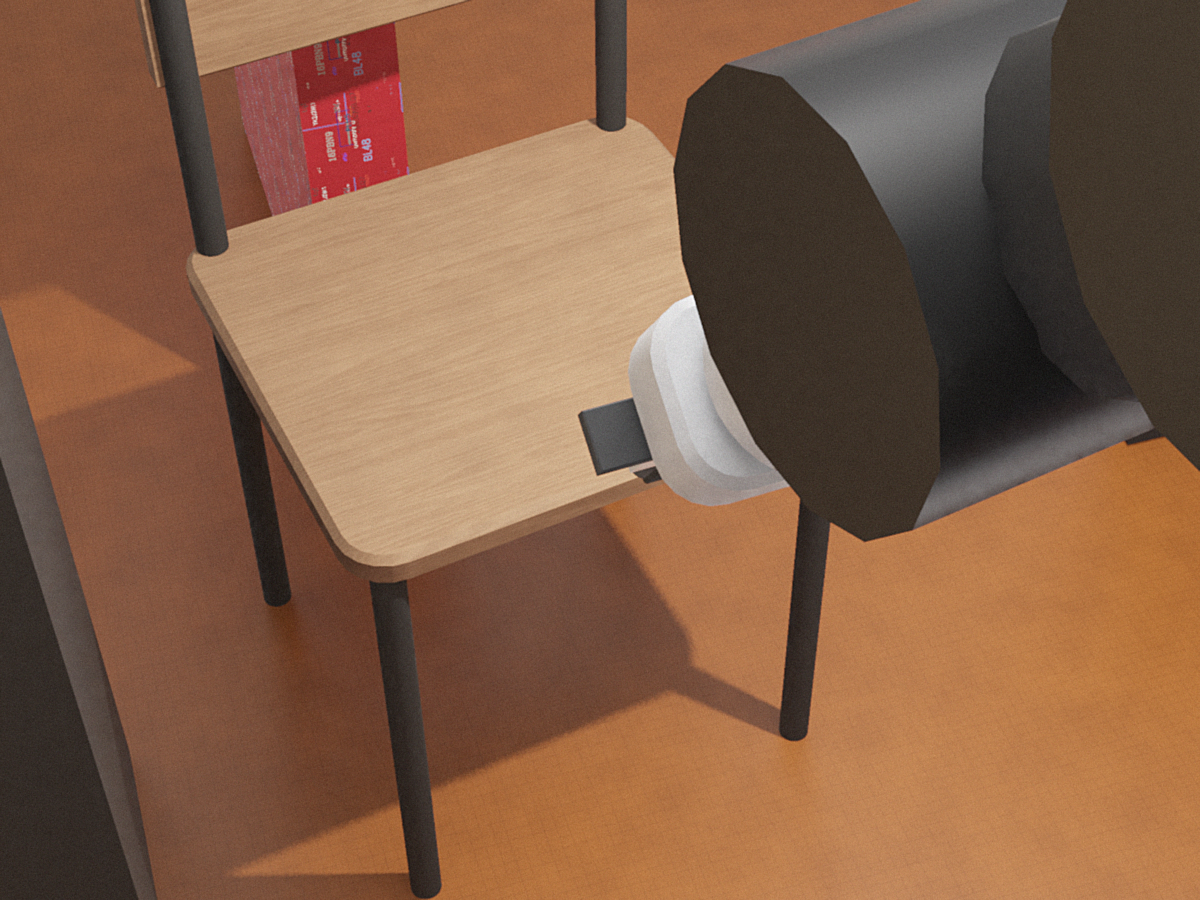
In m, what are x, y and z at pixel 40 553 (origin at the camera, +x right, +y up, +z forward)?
(-0.370, -0.069, 1.353)

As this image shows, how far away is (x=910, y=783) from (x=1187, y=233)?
1.67 m

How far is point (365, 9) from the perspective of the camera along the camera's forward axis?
1651 millimetres

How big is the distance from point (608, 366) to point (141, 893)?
554 millimetres

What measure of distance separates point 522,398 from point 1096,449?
1.23m

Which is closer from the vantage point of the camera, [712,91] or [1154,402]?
[1154,402]

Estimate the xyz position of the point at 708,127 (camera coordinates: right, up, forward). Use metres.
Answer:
(0.021, 0.063, 0.396)

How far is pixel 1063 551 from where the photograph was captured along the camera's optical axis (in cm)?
210.1

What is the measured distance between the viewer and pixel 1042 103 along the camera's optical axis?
34.0 cm

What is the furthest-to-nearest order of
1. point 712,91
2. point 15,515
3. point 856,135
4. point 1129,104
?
point 15,515, point 712,91, point 856,135, point 1129,104

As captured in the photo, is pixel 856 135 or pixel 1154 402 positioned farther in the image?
pixel 856 135

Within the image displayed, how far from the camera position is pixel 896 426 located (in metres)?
0.37

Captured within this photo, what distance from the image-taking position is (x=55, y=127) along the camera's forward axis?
2.62 meters

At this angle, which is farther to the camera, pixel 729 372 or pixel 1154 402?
pixel 729 372

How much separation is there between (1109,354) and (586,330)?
4.338 feet

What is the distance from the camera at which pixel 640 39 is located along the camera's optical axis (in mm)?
2745

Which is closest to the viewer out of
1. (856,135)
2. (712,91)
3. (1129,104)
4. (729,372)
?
(1129,104)

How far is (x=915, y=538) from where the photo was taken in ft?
6.94

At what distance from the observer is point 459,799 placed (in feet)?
6.21

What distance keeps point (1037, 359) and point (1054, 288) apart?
0.02 m

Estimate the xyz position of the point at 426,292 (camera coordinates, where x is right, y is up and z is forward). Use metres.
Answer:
(-0.144, 0.131, 1.694)

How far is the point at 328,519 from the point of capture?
152.1 centimetres
